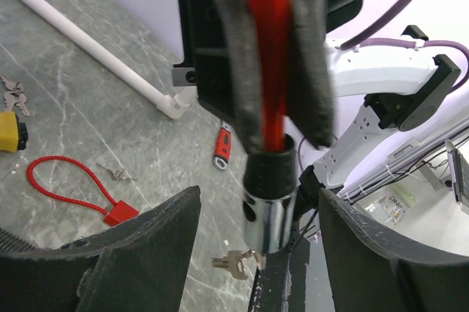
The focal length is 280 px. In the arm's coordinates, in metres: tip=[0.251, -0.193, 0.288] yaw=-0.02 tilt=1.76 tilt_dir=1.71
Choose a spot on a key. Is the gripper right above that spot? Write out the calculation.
Key: at (15, 86)
Going straight down, the gripper lands: below the image
Gap right in the image ≈ -0.232 m
Gap up in the image ≈ 0.255 m
Image right, in the arm's axes = (cos(yaw), sin(yaw)) = (cos(-0.02), sin(-0.02)) = (1.000, -0.020)
Image up, in the arm's axes = (-sin(yaw), cos(yaw)) = (0.020, 1.000)
Move = gap right × image right + gap up × image up = -0.232 × (1.000, -0.020) + 0.255 × (0.020, 1.000) = (-0.227, 0.260) m
Target = tip + move = (0.251, -0.193) + (-0.227, 0.260) = (0.024, 0.067) m
Distance to move = √((-0.227)² + 0.260²) = 0.345 m
Lined up (within 0.02 m)? 0.345 ≥ 0.02, so no
